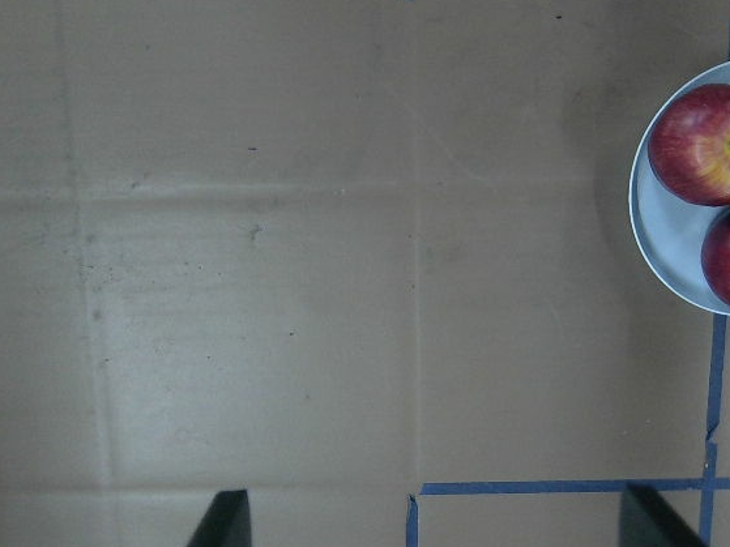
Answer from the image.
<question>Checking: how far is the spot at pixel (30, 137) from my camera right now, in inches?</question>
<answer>I'd estimate 17.9 in.</answer>
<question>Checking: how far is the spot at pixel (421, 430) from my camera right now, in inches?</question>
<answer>I'd estimate 18.6 in.</answer>
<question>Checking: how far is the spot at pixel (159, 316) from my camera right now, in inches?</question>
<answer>I'd estimate 18.4 in.</answer>
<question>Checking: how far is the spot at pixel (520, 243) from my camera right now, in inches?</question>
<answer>I'd estimate 17.7 in.</answer>
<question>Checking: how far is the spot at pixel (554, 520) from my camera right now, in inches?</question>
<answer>I'd estimate 18.8 in.</answer>
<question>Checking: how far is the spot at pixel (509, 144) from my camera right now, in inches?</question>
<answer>I'd estimate 17.3 in.</answer>
